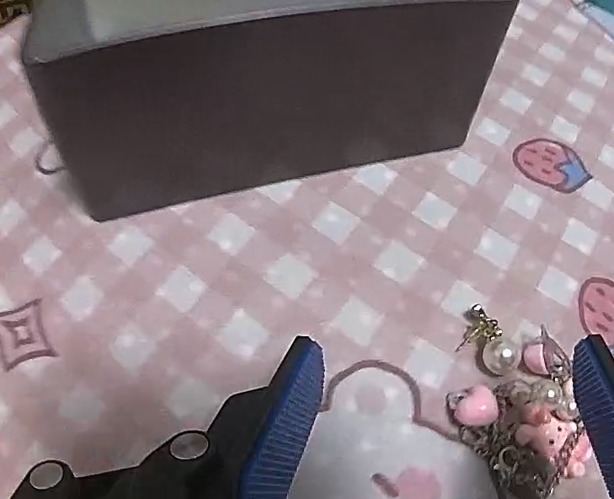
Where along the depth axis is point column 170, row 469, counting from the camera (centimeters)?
7.8 centimeters.
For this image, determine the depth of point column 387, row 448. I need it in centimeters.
13.5 centimeters.
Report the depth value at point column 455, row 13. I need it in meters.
0.131 meters.
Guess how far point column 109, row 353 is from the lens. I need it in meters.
0.148 meters.
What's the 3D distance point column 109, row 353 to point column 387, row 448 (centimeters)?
8.5 centimeters.
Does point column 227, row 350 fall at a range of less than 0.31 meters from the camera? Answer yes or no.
Yes.
